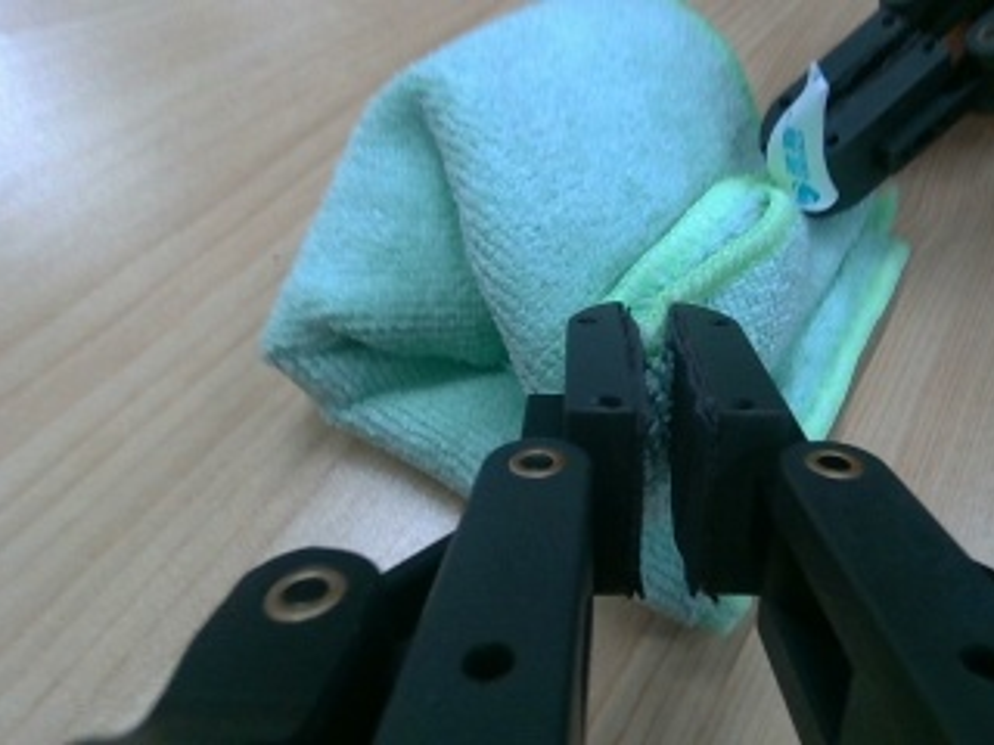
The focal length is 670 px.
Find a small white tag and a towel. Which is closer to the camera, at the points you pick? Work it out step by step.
Small white tag: pixel (796, 144), depth ≈ 14.6 cm
Towel: pixel (551, 187), depth ≈ 12.4 cm
Compare the depths: 12.4 < 14.6
Closer: towel
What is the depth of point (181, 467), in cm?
12.8
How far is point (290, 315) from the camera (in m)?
0.122
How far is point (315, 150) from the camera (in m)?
0.180
